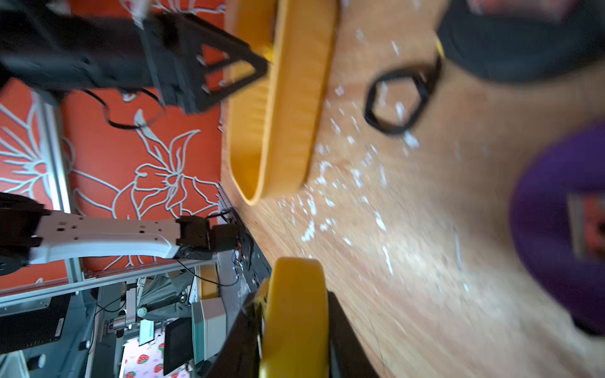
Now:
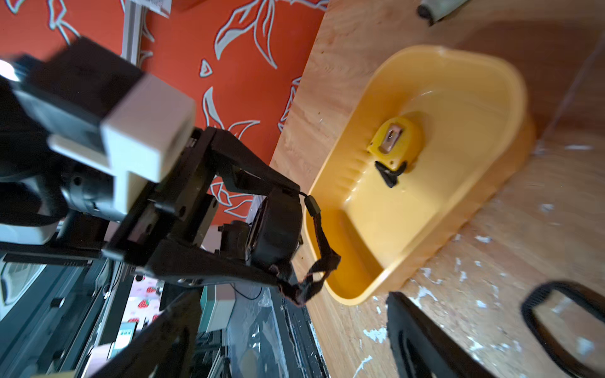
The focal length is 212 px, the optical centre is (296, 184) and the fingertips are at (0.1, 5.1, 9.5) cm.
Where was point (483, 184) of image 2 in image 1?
[302, 34]
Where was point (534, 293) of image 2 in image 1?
[368, 96]
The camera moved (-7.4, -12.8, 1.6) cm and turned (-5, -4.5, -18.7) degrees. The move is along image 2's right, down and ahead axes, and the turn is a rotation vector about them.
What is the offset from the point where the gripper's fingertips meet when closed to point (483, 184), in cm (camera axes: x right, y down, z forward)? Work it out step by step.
In image 1: (302, 34)
Lens distortion: small
Without the rotation = (302, 34) rotated by (5, 4.5, 18.7) degrees = (375, 16)
Shift in y = 16 - 184 = -168 px
Pixels from centre = 16 - 184 = -168 px
Depth = (focal length · move down - pixels from centre · move ahead) / shift = (212 · (-12.8) - (-168) · 1.6) / (-168) = (-2713.6 - (-268.8)) / (-168) = -2444.8 / (-168) = 14.6 cm
Right of the camera = (x - centre x) · depth / focal length = (483 - 296) · 14.6 / 212 = 12.9 cm
Down from the camera = (y - centre y) · depth / focal length = (184 - 184) · 14.6 / 212 = 0.0 cm
Offset = (right, down, depth) - fingertips = (12.9, 0.0, 14.6) - (0.1, 5.1, 9.5) = (12.8, -5.1, 5.1) cm
Would closing now pinch that exact spot? no
